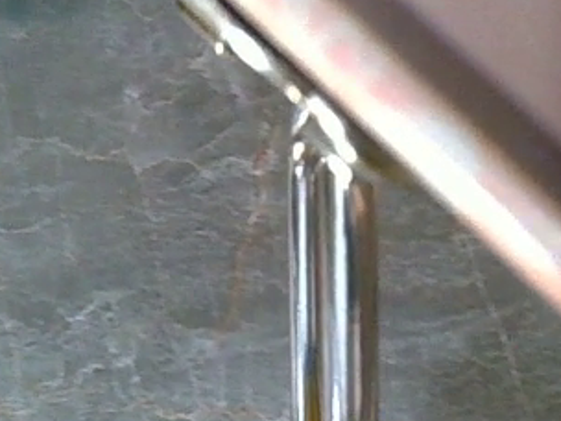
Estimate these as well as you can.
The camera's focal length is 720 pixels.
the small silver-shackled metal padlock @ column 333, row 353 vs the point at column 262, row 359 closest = small silver-shackled metal padlock @ column 333, row 353
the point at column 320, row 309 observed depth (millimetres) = 69
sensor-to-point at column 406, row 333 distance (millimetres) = 122
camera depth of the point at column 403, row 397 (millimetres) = 121
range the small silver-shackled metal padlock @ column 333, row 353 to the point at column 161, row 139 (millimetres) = 89
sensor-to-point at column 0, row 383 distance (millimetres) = 168
